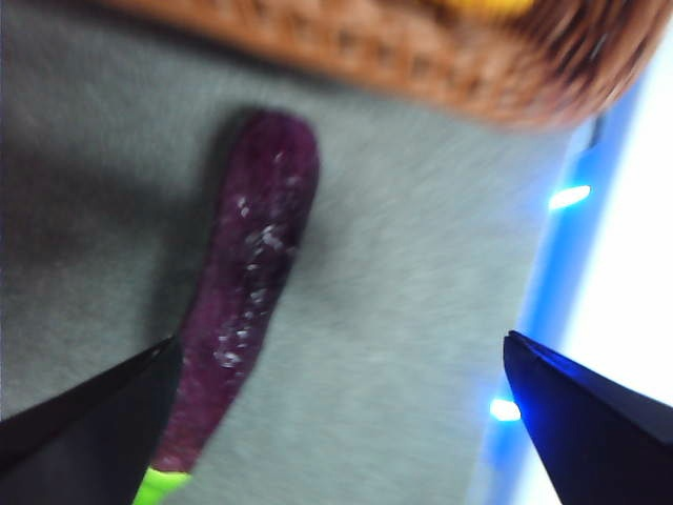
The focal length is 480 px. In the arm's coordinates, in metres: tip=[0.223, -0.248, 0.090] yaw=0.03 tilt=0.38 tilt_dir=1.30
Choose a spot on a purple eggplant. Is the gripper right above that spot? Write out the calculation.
Purple eggplant: at (247, 306)
Going straight down, the gripper lands at: (323, 314)
Offset right in the image ≈ -0.031 m
Offset up in the image ≈ 0.008 m
Image right, in the arm's axes = (cos(yaw), sin(yaw)) = (cos(0.03), sin(0.03)) = (1.000, 0.030)
Image up, in the arm's axes = (-sin(yaw), cos(yaw)) = (-0.030, 1.000)
Move = offset right × image right + offset up × image up = -0.031 × (1.000, 0.030) + 0.008 × (-0.030, 1.000) = (-0.031, 0.007) m
Goal = tip + move = (0.223, -0.248) + (-0.031, 0.007) = (0.192, -0.241) m
Length of the move = √((-0.031)² + 0.007²) = 0.032 m
Lined up (within 0.02 m)? 0.032 ≥ 0.02, so no
